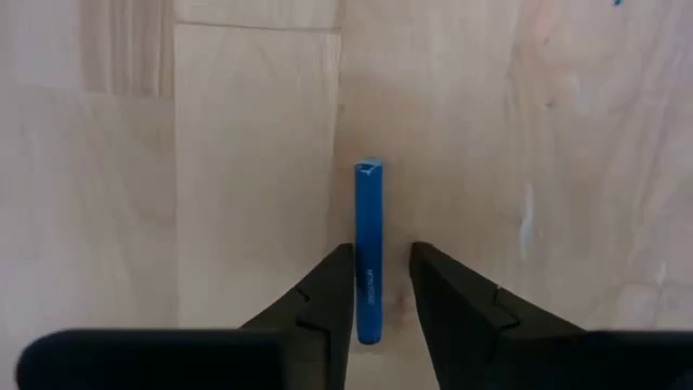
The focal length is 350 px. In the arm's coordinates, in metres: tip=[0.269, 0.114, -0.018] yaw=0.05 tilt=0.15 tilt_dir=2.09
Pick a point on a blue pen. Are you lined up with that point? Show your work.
Blue pen: at (369, 168)
Spot straight below the gripper: (382, 255)
Error right in the image ~ -0.005 m
Error up in the image ~ 0.028 m
Image right, in the arm's axes = (cos(yaw), sin(yaw)) = (cos(0.05), sin(0.05)) = (0.999, 0.050)
Image up, in the arm's axes = (-sin(yaw), cos(yaw)) = (-0.050, 0.999)
Move = error right * image right + error up * image up = -0.005 * (0.999, 0.050) + 0.028 * (-0.050, 0.999) = (-0.006, 0.028) m
New position = tip + move = (0.269, 0.114) + (-0.006, 0.028) = (0.263, 0.142) m
Distance to move = sqrt((-0.006)**2 + 0.028**2) = 0.029 m
Lined up (within 0.02 m)? 0.029 >= 0.02, so no
